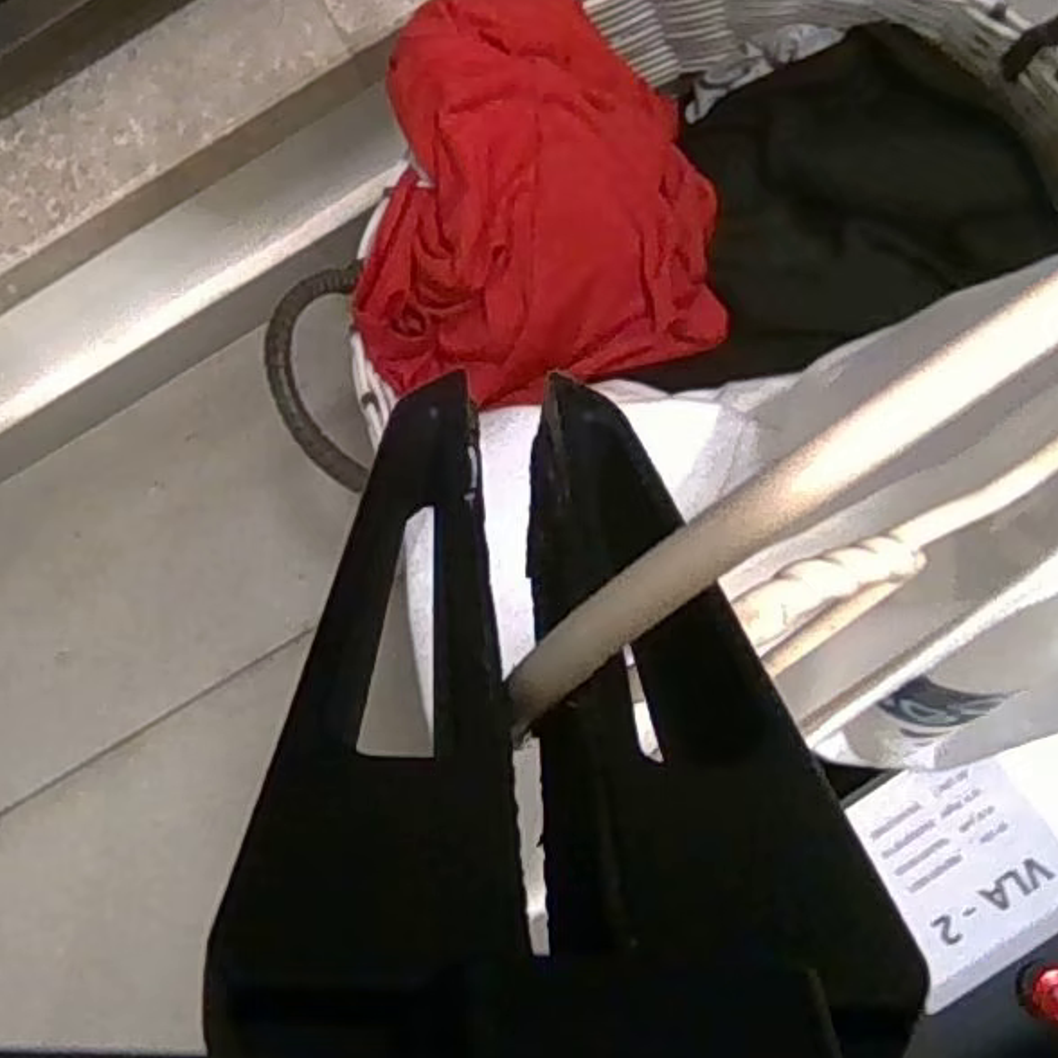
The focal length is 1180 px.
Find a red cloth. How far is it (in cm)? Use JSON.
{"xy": [531, 276], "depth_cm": 55.8}
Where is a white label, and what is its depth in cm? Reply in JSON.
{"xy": [986, 882], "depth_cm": 57.4}
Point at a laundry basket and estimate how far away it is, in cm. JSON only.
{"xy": [691, 9], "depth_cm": 63.8}
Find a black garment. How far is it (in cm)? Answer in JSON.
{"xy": [868, 168], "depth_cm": 56.7}
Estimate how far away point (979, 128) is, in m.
0.553
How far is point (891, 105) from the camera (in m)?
0.575
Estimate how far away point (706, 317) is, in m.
0.562
